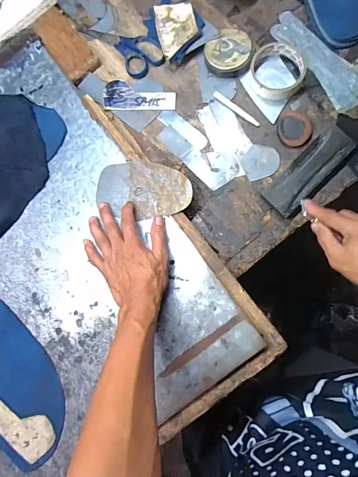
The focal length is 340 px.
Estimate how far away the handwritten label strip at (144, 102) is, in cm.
56.8
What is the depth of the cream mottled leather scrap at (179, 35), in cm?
56.2
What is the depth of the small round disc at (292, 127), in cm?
51.7
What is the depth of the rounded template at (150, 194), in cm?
51.2
